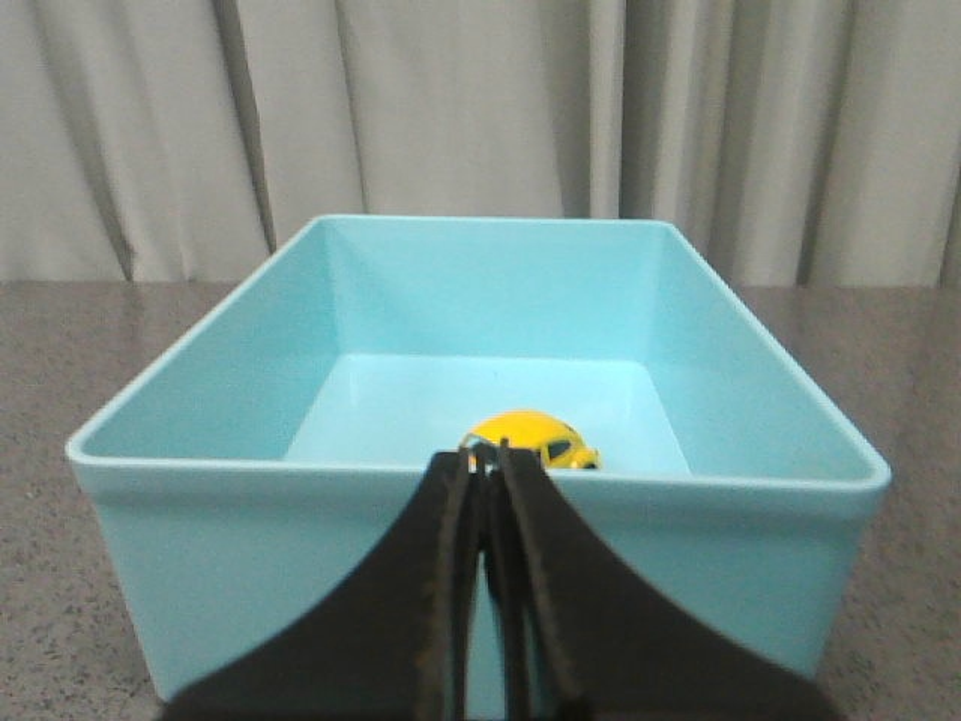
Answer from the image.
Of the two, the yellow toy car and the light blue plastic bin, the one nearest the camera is the light blue plastic bin.
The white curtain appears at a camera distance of 25.9 inches.
